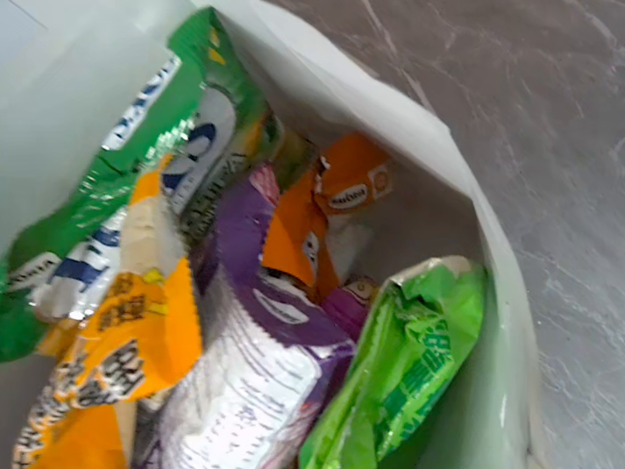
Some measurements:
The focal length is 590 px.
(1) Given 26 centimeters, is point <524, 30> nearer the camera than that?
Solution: Nope
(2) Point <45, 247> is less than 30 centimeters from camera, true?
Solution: Yep
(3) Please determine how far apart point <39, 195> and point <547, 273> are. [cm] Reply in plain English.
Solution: approx 26.2 centimeters
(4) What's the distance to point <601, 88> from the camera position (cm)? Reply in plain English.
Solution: 35.9 centimeters or so.
